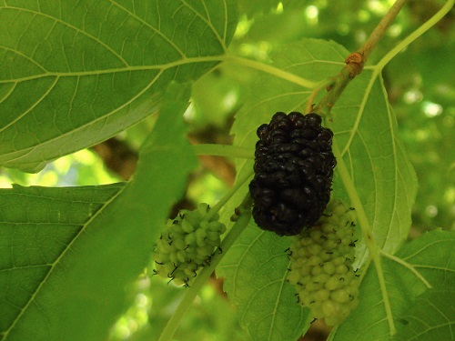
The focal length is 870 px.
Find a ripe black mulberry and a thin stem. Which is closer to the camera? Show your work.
Ripe black mulberry: pixel (291, 173), depth: about 14.4 cm
Thin stem: pixel (271, 70), depth: about 18.7 cm
Comparison: 14.4 < 18.7
Answer: ripe black mulberry
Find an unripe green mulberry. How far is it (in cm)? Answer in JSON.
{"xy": [326, 265], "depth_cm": 14.8}
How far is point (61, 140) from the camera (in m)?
0.17
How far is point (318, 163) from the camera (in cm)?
14.7
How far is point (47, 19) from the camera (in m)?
0.17
